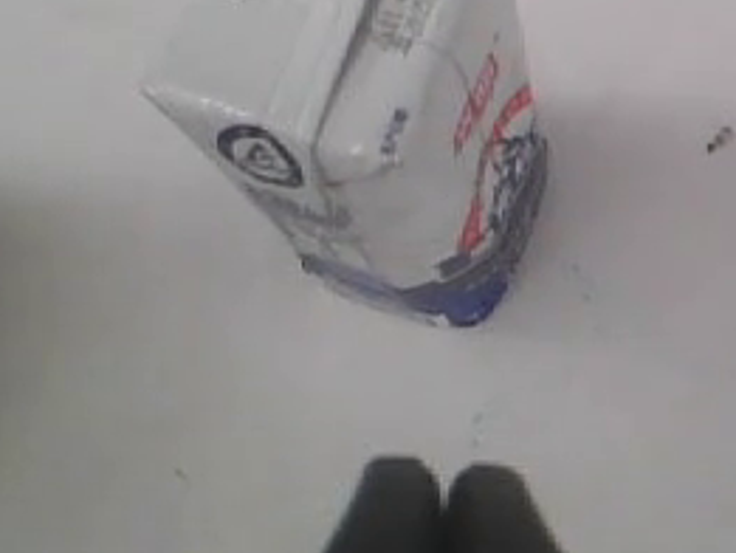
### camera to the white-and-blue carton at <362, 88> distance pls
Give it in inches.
7.8

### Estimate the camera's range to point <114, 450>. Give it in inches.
11.8

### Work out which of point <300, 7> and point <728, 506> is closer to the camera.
point <300, 7>

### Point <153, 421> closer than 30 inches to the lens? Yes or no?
Yes

